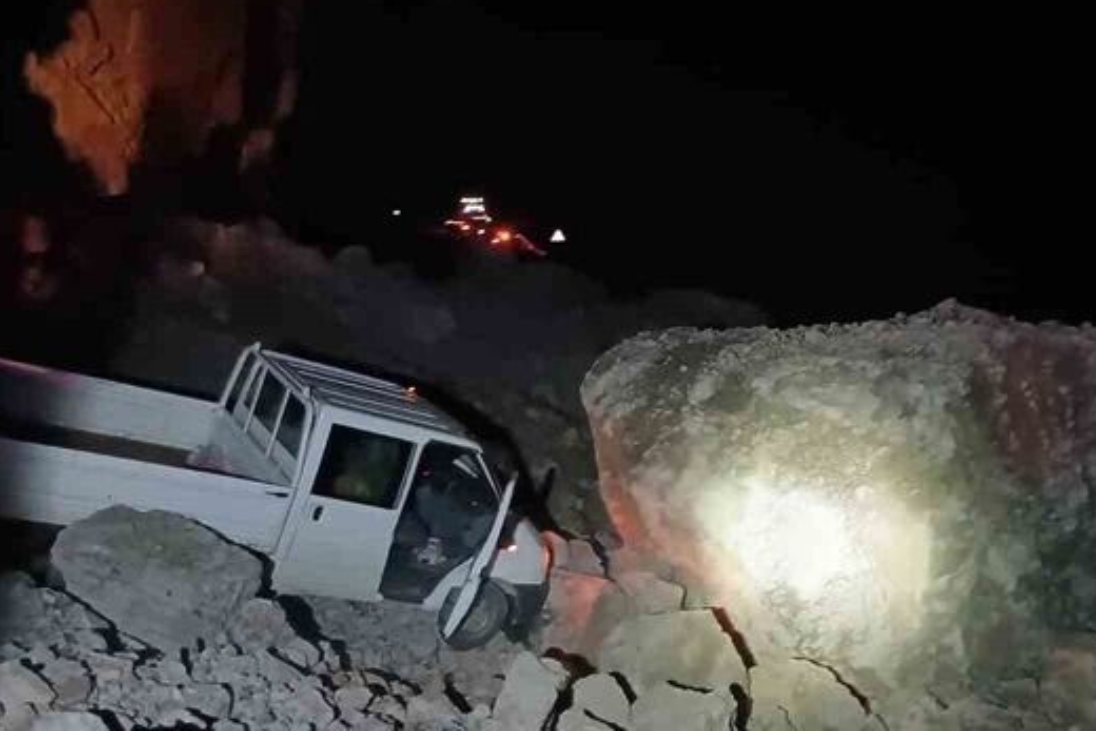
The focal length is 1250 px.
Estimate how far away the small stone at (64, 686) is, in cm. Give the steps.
Edges: (48, 702), (94, 685)
Real span ≈ 28.2 cm
Span in pixels = √((94 − 48)² + (702 − 685)²) = 49 px
Distance = focal length × real span ÷ span in pixels = 1250 × 28.2 ÷ 49 = 719.4 cm
